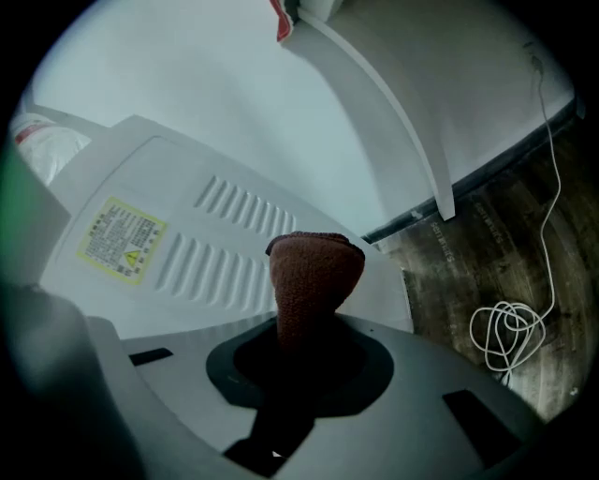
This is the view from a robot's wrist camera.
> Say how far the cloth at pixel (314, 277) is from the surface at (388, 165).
422 millimeters
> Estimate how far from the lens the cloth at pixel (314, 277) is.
86 millimeters
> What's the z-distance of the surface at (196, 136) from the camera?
270 millimeters
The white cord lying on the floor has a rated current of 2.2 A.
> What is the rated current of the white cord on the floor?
The white cord's rated current is 2.2 A.
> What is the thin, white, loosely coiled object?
A cable
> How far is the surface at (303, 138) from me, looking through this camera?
300 millimeters
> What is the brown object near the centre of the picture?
A piece of fuzzy cloth
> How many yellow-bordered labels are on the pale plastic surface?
There is one yellow-bordered label.
